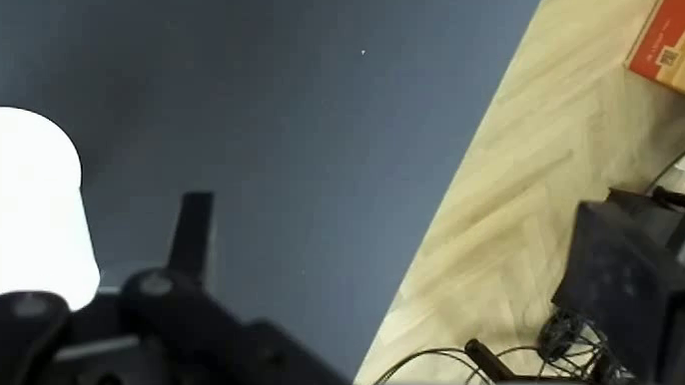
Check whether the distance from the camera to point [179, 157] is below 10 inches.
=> no
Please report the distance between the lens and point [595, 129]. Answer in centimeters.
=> Roughly 182.3 centimeters from the viewpoint.
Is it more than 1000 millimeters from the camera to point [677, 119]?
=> yes
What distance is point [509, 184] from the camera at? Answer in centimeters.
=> It's roughly 176.1 centimeters from the lens.
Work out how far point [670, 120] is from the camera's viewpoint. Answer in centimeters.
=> Depth: 195.0 centimeters.
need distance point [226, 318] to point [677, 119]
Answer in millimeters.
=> Roughly 2053 millimeters.
